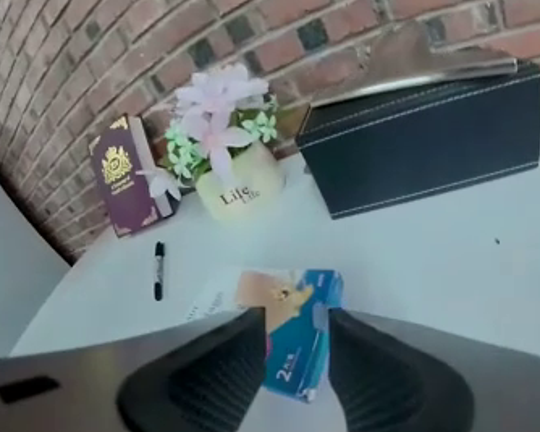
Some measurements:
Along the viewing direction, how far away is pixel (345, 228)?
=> 22.8 centimetres
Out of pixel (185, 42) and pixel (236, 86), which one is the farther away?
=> pixel (185, 42)
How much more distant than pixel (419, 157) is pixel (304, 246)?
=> 6.6 centimetres
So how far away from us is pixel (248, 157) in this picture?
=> 30.9 centimetres
